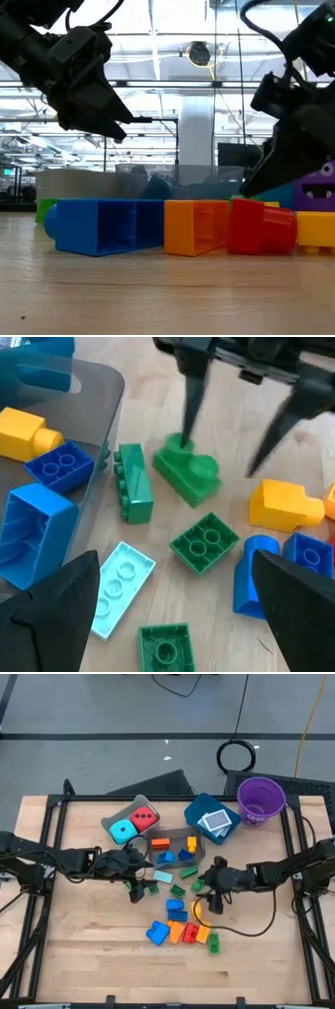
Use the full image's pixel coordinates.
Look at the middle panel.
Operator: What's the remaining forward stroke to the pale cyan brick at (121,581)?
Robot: 8.9 cm
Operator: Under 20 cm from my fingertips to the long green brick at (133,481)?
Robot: yes
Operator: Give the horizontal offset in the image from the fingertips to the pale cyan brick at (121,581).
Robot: left: 2.9 cm
